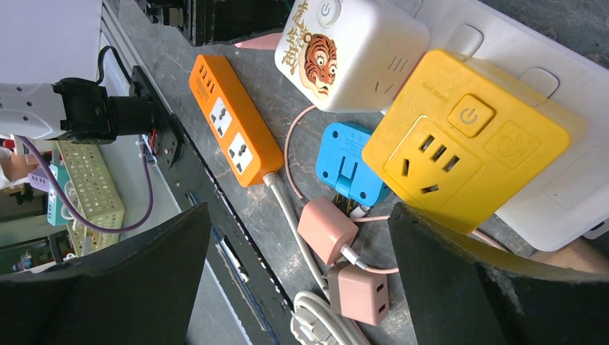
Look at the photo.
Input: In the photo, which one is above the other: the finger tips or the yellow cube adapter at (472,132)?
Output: The yellow cube adapter at (472,132) appears above the finger tips in the photo.
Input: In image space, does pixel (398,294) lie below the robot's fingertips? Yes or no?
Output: Yes.
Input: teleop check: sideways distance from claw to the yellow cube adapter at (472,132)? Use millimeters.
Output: Something like 64 millimeters to the right.
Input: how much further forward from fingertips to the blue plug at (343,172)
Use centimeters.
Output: Close to 7.8 centimeters.
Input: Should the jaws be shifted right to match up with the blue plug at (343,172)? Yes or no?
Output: Yes
